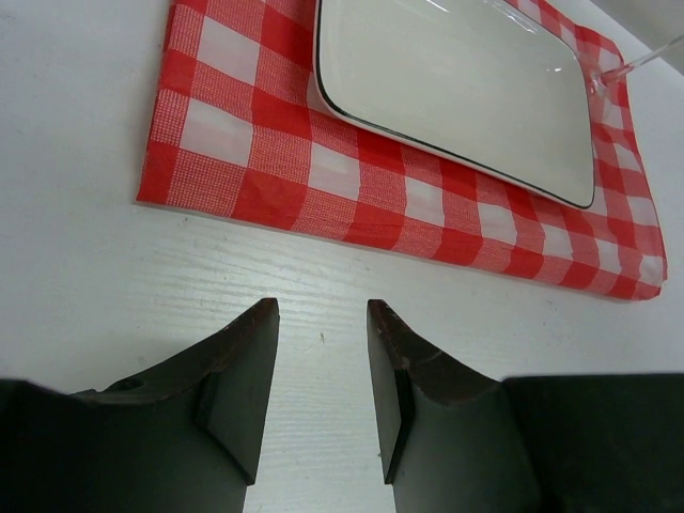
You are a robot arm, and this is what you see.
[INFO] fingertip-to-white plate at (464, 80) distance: 235 mm
